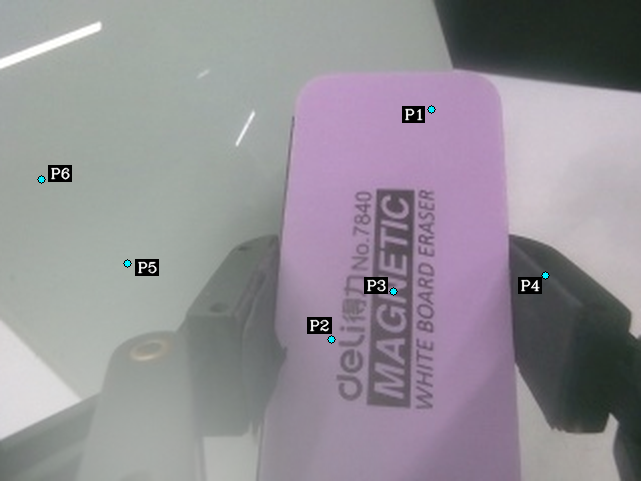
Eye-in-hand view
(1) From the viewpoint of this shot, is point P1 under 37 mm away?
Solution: no
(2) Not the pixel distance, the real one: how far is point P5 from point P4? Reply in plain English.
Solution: About 107 mm, straight-line.
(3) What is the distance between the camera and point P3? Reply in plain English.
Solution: Roughly 80 mm from the viewpoint.
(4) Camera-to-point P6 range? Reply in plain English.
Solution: 113 mm, roughly.
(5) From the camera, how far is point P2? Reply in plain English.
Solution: Close to 80 mm.
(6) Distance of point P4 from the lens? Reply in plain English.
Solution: Approximately 71 mm.
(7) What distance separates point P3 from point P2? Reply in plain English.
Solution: 14 mm or so.
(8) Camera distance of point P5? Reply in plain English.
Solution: Somewhere near 125 mm.
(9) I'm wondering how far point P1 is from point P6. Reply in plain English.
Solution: Around 97 mm.
